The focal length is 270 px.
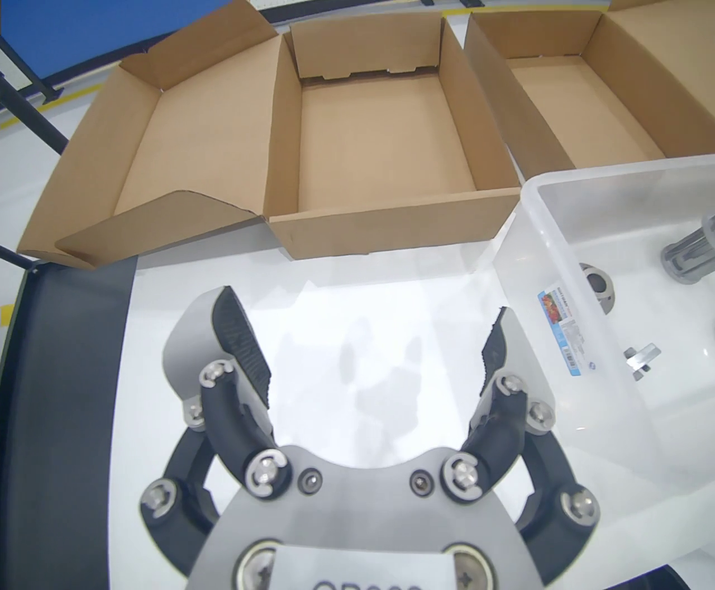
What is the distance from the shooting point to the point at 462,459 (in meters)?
0.060

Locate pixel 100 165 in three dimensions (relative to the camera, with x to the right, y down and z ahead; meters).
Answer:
(-0.306, -0.160, 0.304)

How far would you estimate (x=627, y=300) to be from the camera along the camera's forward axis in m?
0.235

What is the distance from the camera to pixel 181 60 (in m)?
0.343

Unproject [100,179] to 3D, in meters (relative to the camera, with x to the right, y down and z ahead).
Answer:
(-0.301, -0.141, 0.300)

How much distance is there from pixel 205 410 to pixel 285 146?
0.968 feet

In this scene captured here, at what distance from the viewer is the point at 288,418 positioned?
0.762 ft

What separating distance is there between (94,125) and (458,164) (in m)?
0.452

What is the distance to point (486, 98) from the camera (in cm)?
26.0

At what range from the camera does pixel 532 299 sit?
20.9cm

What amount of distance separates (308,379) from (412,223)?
0.554 feet

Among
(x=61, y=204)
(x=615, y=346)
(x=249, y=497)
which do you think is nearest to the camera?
(x=249, y=497)

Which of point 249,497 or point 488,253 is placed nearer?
point 249,497

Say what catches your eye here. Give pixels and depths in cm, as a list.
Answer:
- dark panel (62, 403): 25.9 cm
- bin (563, 268): 16.4 cm

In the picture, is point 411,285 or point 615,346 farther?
point 411,285

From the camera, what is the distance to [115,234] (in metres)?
0.216

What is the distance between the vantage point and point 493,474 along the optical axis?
0.204 ft

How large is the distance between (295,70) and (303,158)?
0.504ft
